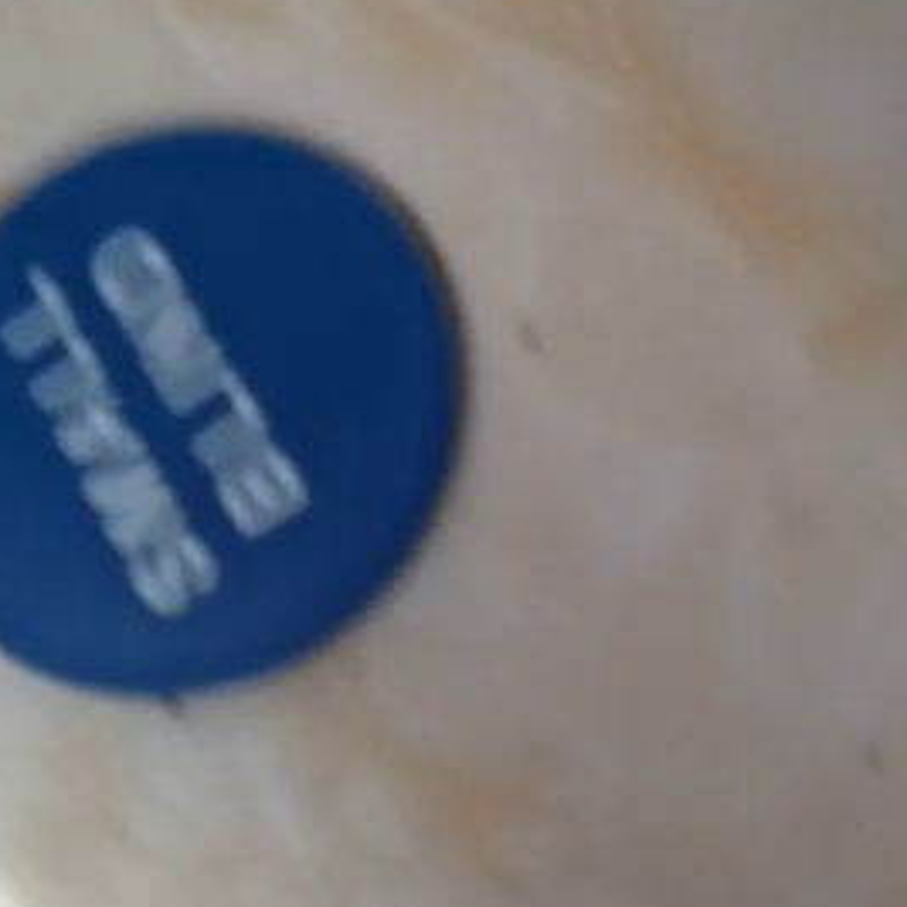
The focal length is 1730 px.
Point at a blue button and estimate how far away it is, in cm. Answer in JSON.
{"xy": [181, 433], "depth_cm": 13.9}
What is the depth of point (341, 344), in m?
0.139
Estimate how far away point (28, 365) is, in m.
0.142
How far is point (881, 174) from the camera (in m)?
0.139
